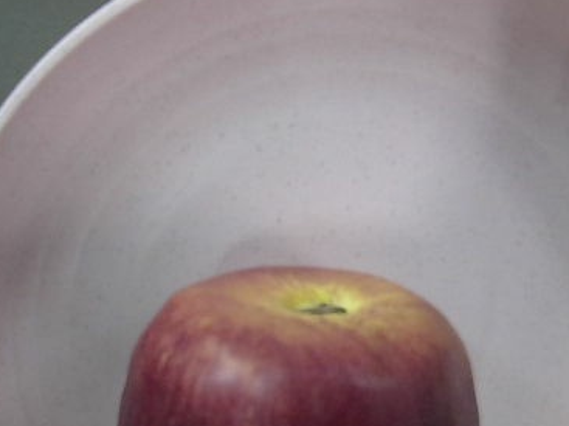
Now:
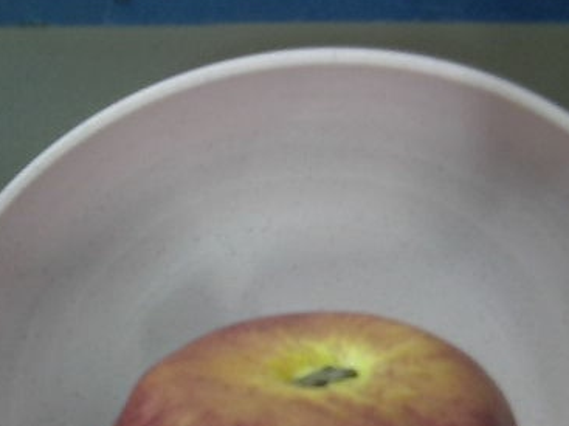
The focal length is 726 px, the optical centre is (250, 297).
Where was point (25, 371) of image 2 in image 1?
[50, 269]
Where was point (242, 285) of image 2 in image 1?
[267, 184]
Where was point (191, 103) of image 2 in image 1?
out of view
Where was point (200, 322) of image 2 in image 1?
[225, 223]
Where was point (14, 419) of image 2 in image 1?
[40, 318]
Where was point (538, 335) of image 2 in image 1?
[567, 236]
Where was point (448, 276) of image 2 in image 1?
[477, 175]
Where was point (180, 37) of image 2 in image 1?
out of view
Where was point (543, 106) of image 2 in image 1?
out of view
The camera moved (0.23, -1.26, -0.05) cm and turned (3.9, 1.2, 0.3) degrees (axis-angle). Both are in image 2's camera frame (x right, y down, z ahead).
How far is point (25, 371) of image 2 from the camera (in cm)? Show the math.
Same point in image 1: (50, 269)
Lens distortion: small
Without the rotation = (50, 269) rotated by (-3.9, -1.2, -0.3) degrees = (34, 320)
Shift in y = 320 - 371 = -51 px
Pixels from centre = 320 - 297 = 23 px
Depth = (focal length × move down - pixels from centre × move ahead) / shift = (726 × (-1.26) - 23 × (-0.05)) / (-51) = (-914.76 - (-1.15)) / (-51) = -913.61 / (-51) = 17.9 cm
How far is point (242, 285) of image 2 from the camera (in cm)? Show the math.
Same point in image 1: (267, 184)
Lens distortion: small
Without the rotation = (267, 184) rotated by (-3.9, -1.2, -0.3) degrees = (251, 234)
Shift in y = 234 - 285 = -51 px
Pixels from centre = 234 - 297 = -63 px
Depth = (focal length × move down - pixels from centre × move ahead) / shift = (726 × (-1.26) - (-63) × (-0.05)) / (-51) = (-914.76 - 3.15) / (-51) = -917.91 / (-51) = 18.0 cm
